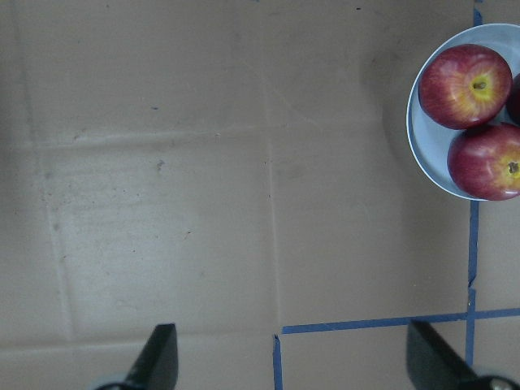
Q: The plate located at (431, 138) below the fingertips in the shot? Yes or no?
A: No.
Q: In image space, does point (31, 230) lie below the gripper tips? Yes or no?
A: No.
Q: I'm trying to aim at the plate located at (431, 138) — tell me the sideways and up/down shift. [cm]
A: Shift it 16.9 cm right and 9.4 cm up.
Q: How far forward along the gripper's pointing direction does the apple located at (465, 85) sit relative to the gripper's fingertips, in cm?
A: The apple located at (465, 85): 19.7 cm.
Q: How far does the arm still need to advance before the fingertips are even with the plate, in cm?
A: It's 26.1 cm.
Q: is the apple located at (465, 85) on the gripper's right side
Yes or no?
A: Yes.
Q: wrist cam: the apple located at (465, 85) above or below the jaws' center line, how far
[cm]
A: You need 13.8 cm up.
